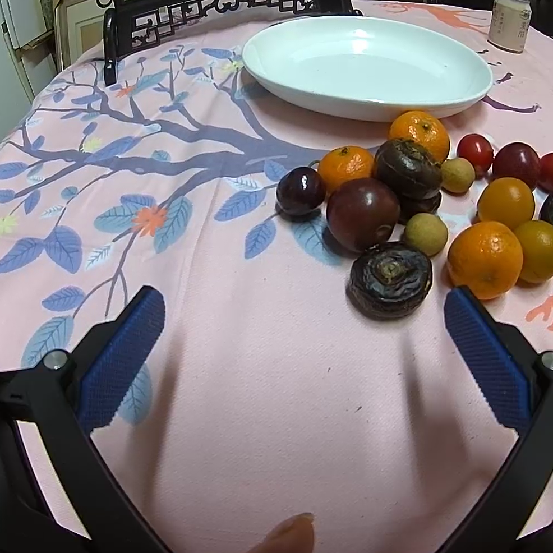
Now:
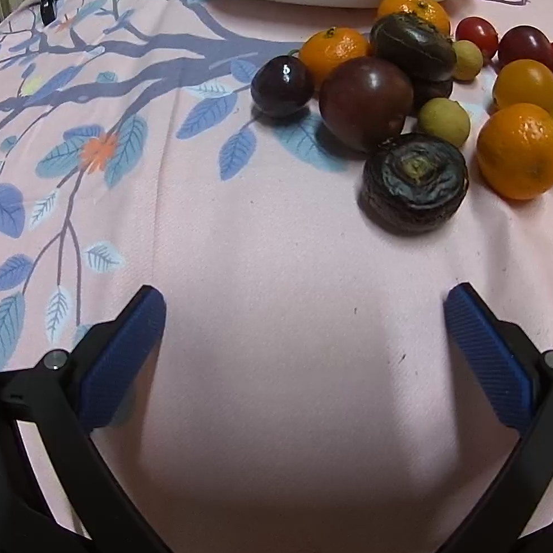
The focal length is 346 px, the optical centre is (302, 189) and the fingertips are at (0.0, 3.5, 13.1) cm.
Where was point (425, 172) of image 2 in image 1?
[396, 274]
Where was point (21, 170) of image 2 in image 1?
[81, 220]
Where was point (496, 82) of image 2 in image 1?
[481, 196]
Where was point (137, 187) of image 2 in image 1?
[178, 255]
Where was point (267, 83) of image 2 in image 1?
[288, 188]
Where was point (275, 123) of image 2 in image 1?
[292, 219]
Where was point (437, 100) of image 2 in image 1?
[420, 215]
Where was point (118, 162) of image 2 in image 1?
[166, 233]
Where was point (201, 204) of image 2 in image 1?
[226, 274]
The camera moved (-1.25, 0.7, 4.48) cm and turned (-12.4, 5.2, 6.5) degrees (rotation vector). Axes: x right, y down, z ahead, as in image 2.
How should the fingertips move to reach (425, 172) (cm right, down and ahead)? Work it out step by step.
Same point in image 1: (396, 274)
Lens distortion: small
Corrected for the turn = (396, 274) rotated by (12.4, -5.2, -6.5) degrees = (365, 188)
Parallax in x = 365 - 425 = -60 px
Pixels from centre = 365 - 302 = 63 px
Depth = (focal length · move right - pixels from centre · move ahead) / parallax = (346 · (-1.25) - 63 · 4.48) / (-60) = (-432.5 - 282.24) / (-60) = -714.74 / (-60) = 11.9 cm
Right of the camera ≈ 4.4 cm
Down from the camera ≈ -0.6 cm
Offset = (right, down, depth) - fingertips = (4.4, -0.6, 11.9) - (0.0, 3.5, 13.1) = (4.4, -4.1, -1.2) cm
Would closing now pinch that exact spot? no
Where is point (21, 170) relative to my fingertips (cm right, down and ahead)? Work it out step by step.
Same point in image 1: (81, 220)
Lens distortion: too large to triangulate
Depth ≈ 15.2 cm
Right of the camera ≈ -16.5 cm
Down from the camera ≈ -1.1 cm
Offset = (right, down, depth) - fingertips = (-16.5, -1.1, 15.2) - (0.0, 3.5, 13.1) = (-16.5, -4.6, 2.1) cm
Would closing now pinch that exact spot? no
